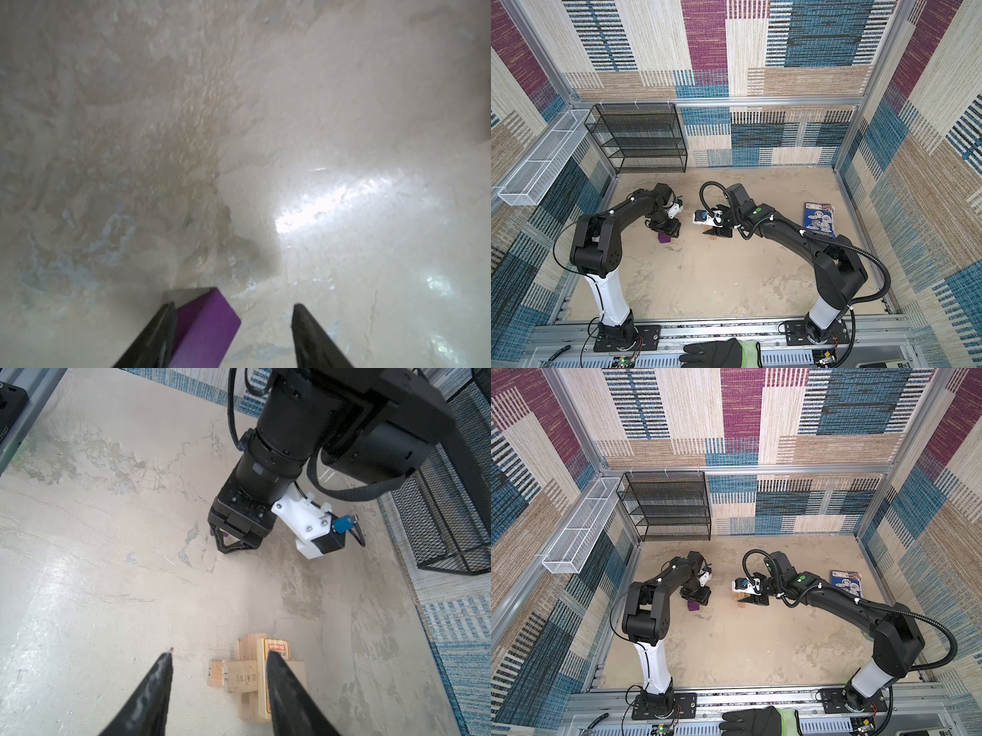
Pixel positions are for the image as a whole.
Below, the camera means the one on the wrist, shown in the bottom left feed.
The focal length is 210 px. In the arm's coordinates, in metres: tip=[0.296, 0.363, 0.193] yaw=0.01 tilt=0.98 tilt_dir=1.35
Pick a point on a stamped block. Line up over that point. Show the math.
Stamped block: pixel (239, 677)
Going straight down, the gripper lands at: (169, 665)
Error right in the image ≈ 0.056 m
Error up in the image ≈ -0.010 m
Image right, in the arm's axes = (cos(yaw), sin(yaw)) = (cos(0.01), sin(0.01)) = (1.000, 0.010)
Image up, in the arm's axes = (-sin(yaw), cos(yaw)) = (-0.010, 1.000)
Move = error right × image right + error up × image up = 0.056 × (1.000, 0.010) + (-0.010) × (-0.010, 1.000) = (0.056, -0.009) m
New position = tip + move = (0.296, 0.363) + (0.056, -0.009) = (0.352, 0.354) m
Length of the move = √(0.056² + (-0.009)²) = 0.057 m
Already lined up (within 0.02 m)? 0.057 ≥ 0.02, so no
